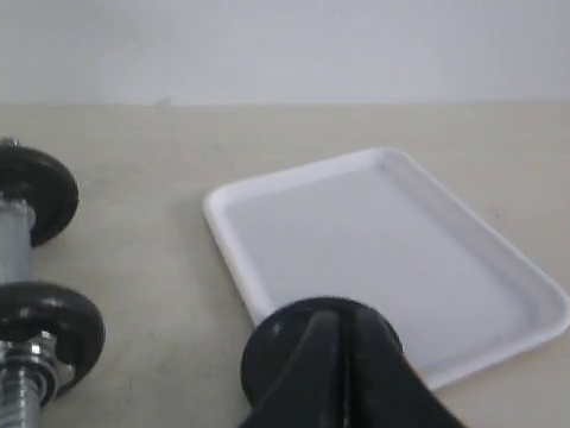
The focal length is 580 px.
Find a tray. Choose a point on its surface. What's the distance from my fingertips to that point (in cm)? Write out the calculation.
Where the fingertips would meet: at (346, 348), depth: about 12.0 cm
Tray: at (448, 243), depth: about 46.9 cm
Forward = object depth - fingertip depth = 46.9 - 12.0 = 34.9 cm
Right of the fingertips: about 8.0 cm
Down from the fingertips: about 0.8 cm
Straight-line distance = sqrt(forward^2 + right^2 + down^2) = sqrt(34.9^2 + 8.0^2 + 0.8^2) = 35.8 cm
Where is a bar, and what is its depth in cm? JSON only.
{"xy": [10, 237], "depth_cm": 39.3}
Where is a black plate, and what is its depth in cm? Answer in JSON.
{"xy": [267, 354], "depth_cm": 33.9}
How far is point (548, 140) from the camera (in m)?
0.623
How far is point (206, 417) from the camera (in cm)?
33.3
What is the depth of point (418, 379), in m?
0.090
